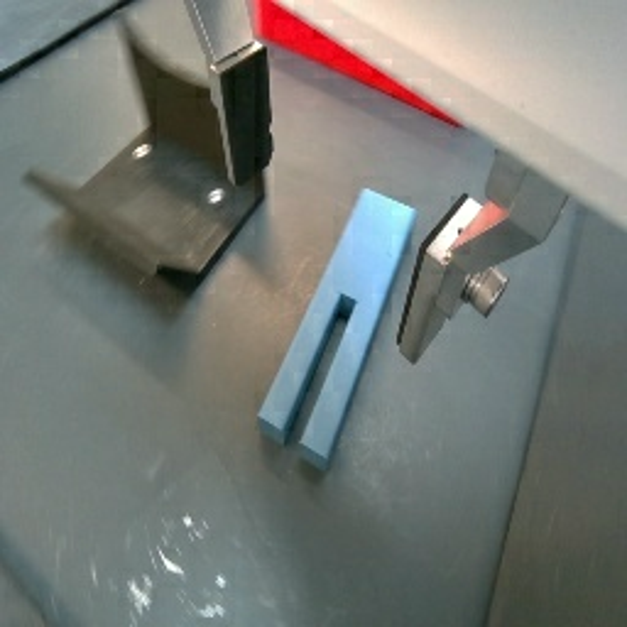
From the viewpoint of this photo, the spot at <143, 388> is 220 millimetres away.
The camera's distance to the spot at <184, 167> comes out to 297 millimetres.
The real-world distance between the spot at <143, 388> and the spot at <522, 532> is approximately 204 millimetres.
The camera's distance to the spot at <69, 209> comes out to 235 millimetres.
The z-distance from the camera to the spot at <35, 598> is 172 millimetres.
